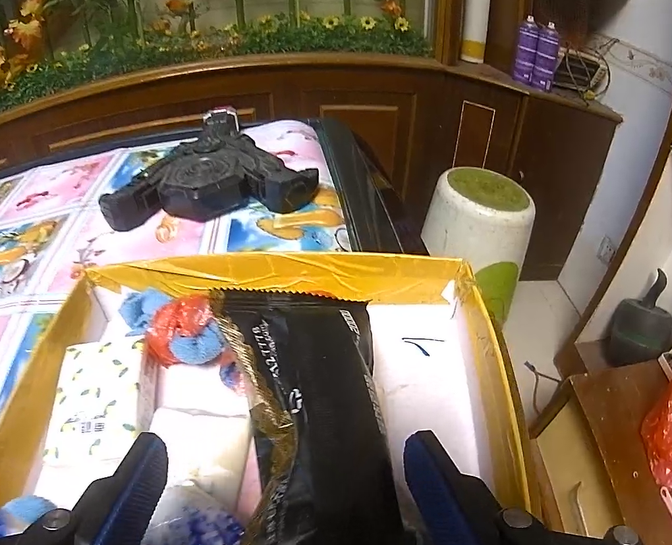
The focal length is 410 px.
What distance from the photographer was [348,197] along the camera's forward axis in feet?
1.303

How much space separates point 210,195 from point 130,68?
3.137 ft

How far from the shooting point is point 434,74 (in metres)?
1.079

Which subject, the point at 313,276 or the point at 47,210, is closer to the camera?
the point at 313,276

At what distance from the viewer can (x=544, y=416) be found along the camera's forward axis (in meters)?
0.931

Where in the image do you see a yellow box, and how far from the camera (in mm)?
(280,266), 258 mm

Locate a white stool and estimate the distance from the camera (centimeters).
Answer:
(477, 217), 98.2 centimeters

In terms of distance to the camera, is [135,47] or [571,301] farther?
[571,301]

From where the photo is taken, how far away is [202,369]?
23.1 centimetres

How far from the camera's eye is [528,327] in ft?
4.328

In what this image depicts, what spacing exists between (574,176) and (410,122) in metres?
0.569

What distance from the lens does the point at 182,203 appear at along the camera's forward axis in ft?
1.193

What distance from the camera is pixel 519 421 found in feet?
0.535

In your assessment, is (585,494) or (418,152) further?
(418,152)

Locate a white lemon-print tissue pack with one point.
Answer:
(95, 401)

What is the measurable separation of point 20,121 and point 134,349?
1209 millimetres

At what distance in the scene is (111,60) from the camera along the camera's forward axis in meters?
0.959

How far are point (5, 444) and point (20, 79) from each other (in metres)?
1.298

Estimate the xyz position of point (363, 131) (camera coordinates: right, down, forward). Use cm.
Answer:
(9.0, -42.8, 118.1)

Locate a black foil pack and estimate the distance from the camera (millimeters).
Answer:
(319, 428), 138 millimeters

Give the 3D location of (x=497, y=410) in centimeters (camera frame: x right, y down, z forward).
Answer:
(8.0, 6.4, 17.9)
